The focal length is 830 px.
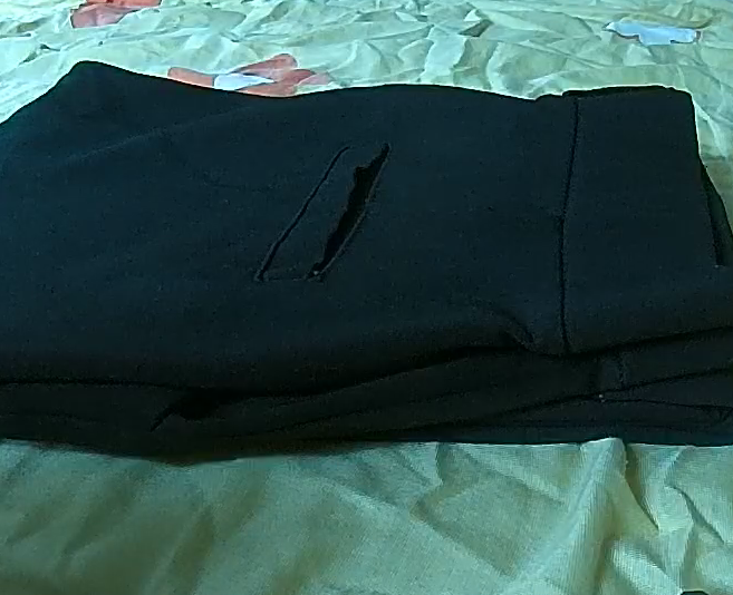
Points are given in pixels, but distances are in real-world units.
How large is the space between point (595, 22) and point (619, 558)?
1.535 feet

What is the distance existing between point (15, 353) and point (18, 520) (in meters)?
0.040

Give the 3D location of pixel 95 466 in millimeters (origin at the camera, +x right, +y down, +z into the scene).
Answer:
(-61, 36, 176)

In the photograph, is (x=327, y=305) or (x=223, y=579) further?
(x=327, y=305)

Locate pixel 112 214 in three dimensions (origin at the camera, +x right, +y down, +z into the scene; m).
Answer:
(-0.076, -0.026, 0.242)

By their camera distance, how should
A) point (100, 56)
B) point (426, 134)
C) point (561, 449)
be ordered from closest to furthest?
point (561, 449) → point (426, 134) → point (100, 56)

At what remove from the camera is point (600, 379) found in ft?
0.586

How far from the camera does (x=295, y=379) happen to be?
17.6 cm

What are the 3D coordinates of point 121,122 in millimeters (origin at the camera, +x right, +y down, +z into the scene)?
(-95, -70, 309)

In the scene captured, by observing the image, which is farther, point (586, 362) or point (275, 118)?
point (275, 118)

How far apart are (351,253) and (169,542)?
0.087 meters

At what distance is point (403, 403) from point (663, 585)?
67mm

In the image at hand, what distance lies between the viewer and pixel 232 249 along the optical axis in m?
0.216

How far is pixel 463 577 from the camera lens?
5.76 inches

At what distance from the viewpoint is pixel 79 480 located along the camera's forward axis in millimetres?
173

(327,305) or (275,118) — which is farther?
(275,118)

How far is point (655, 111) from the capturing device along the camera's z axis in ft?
0.848

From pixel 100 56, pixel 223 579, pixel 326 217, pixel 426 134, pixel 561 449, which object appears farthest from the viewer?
pixel 100 56

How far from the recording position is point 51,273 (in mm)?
214

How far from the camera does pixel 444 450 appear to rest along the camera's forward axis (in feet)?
0.586

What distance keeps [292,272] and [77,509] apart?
0.250ft

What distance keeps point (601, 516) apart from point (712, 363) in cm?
4.8

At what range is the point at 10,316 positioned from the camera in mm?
195
